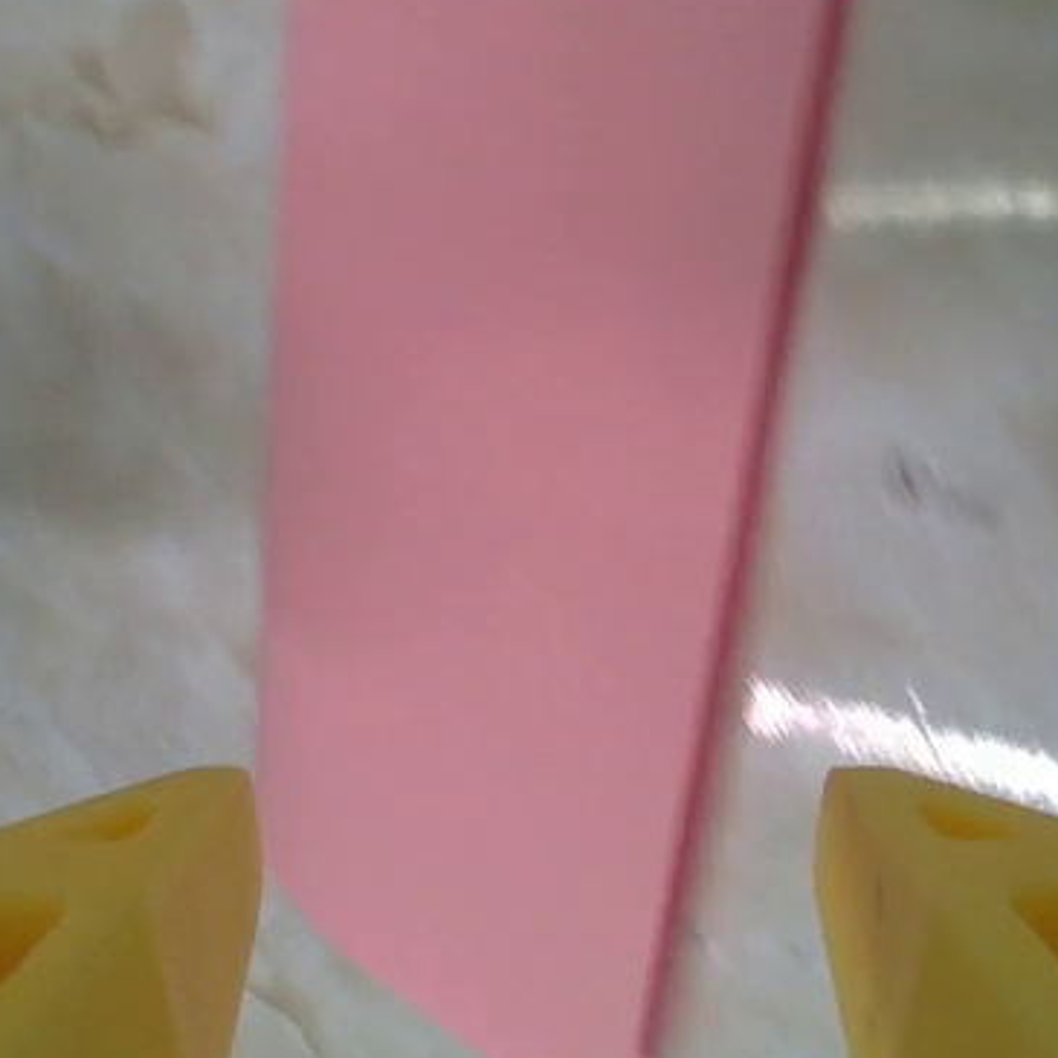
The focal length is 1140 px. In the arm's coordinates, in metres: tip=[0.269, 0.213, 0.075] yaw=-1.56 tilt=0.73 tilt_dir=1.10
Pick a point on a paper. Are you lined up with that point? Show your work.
Paper: at (534, 407)
Spot straight below the gripper: (850, 616)
Error right in the image ≈ -0.049 m
Error up in the image ≈ 0.022 m
Image right, in the arm's axes = (cos(yaw), sin(yaw)) = (cos(-1.56), sin(-1.56)) = (0.011, -1.000)
Image up, in the arm's axes = (-sin(yaw), cos(yaw)) = (1.000, 0.011)
Move = error right × image right + error up × image up = -0.049 × (0.011, -1.000) + 0.022 × (1.000, 0.011) = (0.021, 0.049) m
New position = tip + move = (0.269, 0.213) + (0.021, 0.049) = (0.290, 0.262) m
Length of the move = √(0.021² + 0.049²) = 0.053 m
Lined up (within 0.02 m)? 0.053 ≥ 0.02, so no
